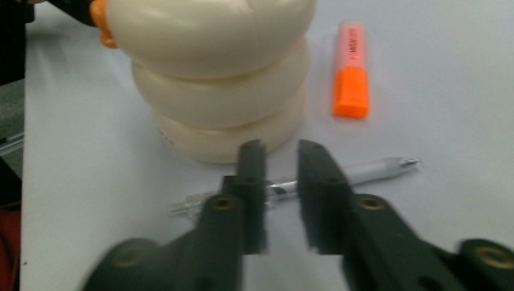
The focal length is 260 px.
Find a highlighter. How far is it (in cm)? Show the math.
Location: (350, 81)
Endpoints: (336, 70), (365, 70)
Size in the image = 365 - 336 = 29 px
Real size: about 2.1 cm
Distance = focal length * real size / size in the image = 260 * 2.1 / 29 = 18.8 cm
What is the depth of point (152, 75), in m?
0.123
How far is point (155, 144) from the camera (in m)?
0.184
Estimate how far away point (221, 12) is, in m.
0.096
